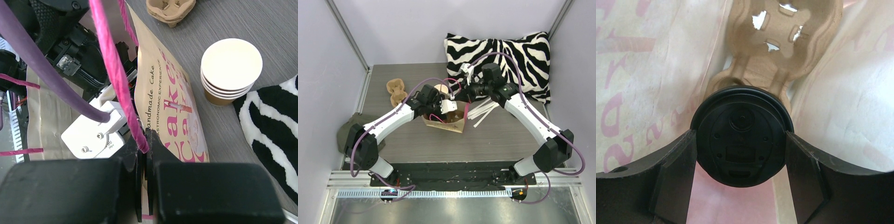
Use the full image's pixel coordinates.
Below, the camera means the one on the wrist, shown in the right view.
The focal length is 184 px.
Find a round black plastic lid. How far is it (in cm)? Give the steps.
Pixel: (741, 154)
Opposite edges: (733, 86), (754, 185)
Apparent size = sqrt((754 - 733)**2 + (185 - 86)**2) = 101 px
Physical size ~ 8.3 cm
Distance = focal length * physical size / apparent size = 184 * 8.3 / 101 = 15.1 cm
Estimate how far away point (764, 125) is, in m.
0.140
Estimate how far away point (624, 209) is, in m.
0.059
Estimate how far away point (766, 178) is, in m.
0.152
